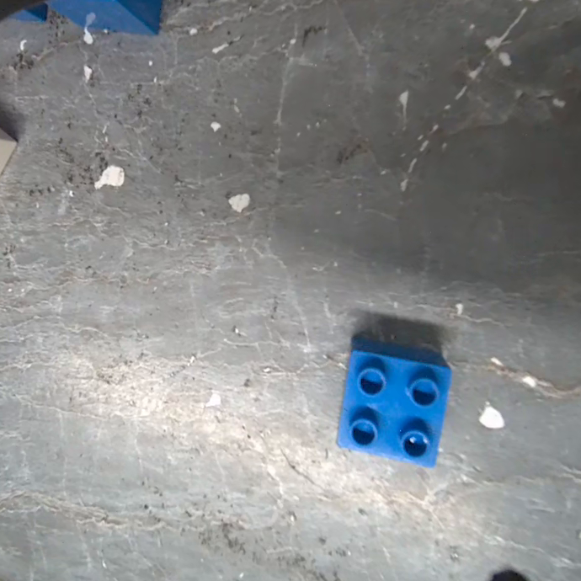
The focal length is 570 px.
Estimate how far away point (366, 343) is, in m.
0.20
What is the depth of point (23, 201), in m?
0.23
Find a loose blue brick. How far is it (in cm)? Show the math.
Pixel: (394, 402)
Endpoints: (344, 389), (447, 406)
Span in pixels = √((447 − 344)² + (406 − 389)²) = 104 px
Real span ≈ 3.1 cm
Distance from the camera = focal length × real span ÷ span in pixels = 570 × 3.1 ÷ 104 = 17.0 cm
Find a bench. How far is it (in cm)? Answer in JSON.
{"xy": [45, 309], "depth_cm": 23.3}
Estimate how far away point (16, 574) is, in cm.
24.9
